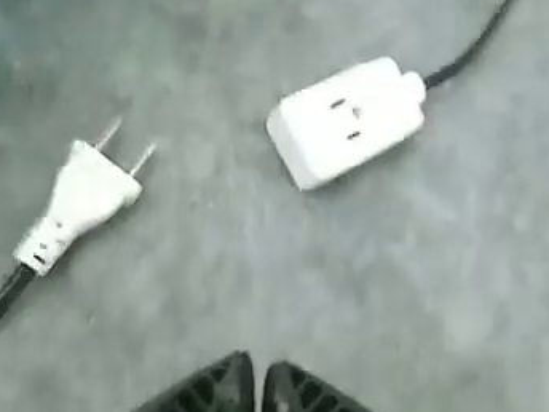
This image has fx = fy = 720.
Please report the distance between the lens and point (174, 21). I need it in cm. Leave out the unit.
24.5
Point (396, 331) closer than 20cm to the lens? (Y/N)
N
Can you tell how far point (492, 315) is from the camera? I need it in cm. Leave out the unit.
26.3
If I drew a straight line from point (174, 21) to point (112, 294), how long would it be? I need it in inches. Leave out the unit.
3.7
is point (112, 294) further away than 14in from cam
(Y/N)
N
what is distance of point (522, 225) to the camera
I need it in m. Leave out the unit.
0.277
